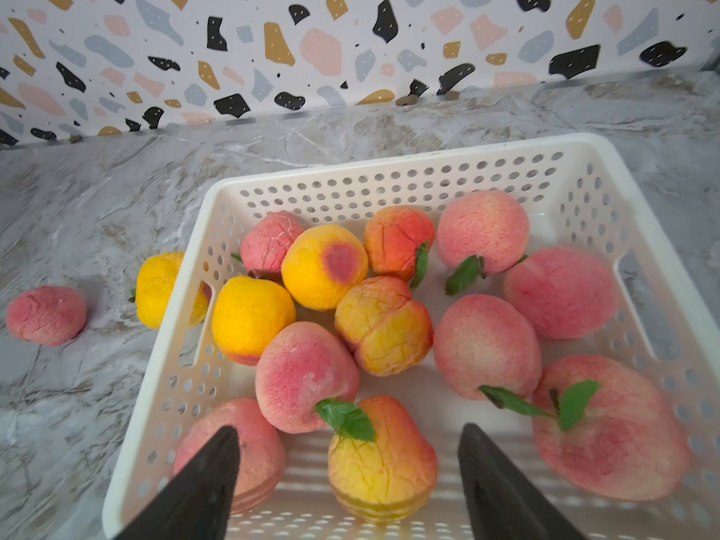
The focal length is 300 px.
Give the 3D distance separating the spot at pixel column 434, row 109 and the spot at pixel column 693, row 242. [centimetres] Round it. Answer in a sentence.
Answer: The straight-line distance between the spot at pixel column 434, row 109 and the spot at pixel column 693, row 242 is 30 cm.
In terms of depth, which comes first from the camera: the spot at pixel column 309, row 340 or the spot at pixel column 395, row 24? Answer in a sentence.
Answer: Checking the spot at pixel column 309, row 340 against the spot at pixel column 395, row 24, the one with less depth is the spot at pixel column 309, row 340.
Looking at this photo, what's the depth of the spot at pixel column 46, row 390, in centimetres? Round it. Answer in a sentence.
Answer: The depth of the spot at pixel column 46, row 390 is 30 cm.
